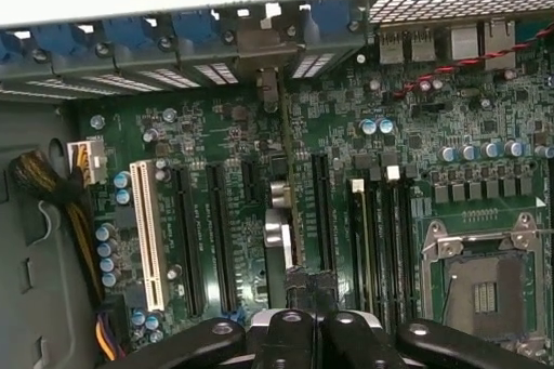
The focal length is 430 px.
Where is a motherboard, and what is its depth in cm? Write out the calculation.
Position in the image: (411, 193)
Endpoints: (93, 204), (551, 194)
Size in pixels = √((551 - 93)² + (204 - 194)²) = 458 px
True size ≈ 27.6 cm
Depth = focal length × true size / size in pixels = 430 × 27.6 / 458 = 25.9 cm
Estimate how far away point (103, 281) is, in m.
0.245
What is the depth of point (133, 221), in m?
0.246
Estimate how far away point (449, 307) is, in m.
0.262
